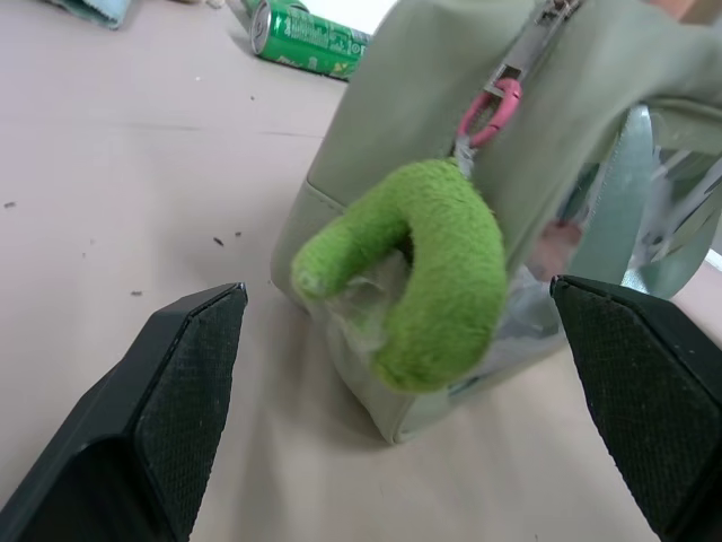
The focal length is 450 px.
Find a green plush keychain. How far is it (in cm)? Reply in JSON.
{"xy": [440, 328], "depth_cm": 9.0}
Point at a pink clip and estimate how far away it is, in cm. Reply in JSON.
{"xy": [510, 85], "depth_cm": 11.7}
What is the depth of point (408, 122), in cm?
13.4
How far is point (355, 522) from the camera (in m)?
0.143
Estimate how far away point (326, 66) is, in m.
0.475
